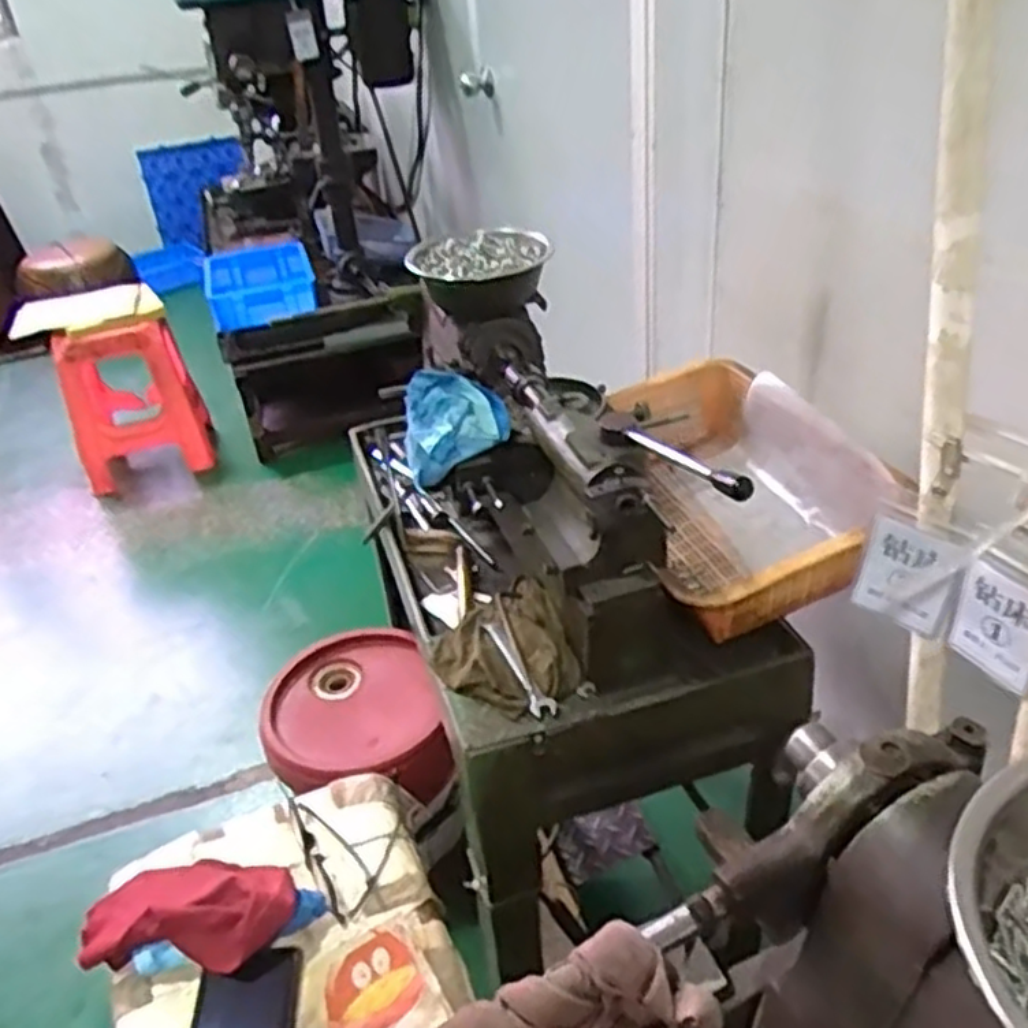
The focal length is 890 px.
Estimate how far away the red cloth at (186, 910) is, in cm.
72.2
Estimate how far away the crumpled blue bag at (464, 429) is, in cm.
95.2
